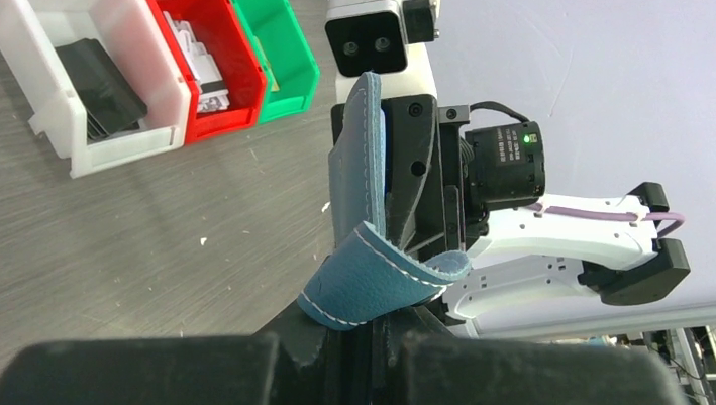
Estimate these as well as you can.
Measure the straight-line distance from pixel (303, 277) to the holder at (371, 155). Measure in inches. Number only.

20.6

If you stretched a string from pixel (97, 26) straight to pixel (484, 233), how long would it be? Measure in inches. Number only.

17.7

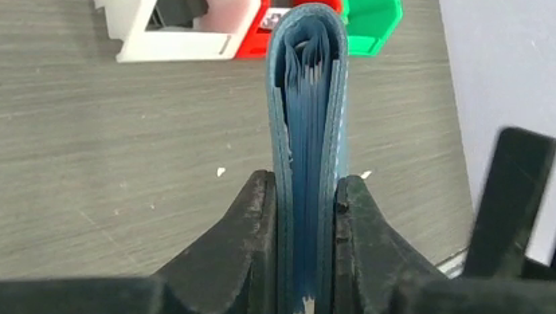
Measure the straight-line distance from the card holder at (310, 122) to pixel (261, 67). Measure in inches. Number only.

19.7

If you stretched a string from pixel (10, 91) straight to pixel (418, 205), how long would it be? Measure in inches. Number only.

22.4

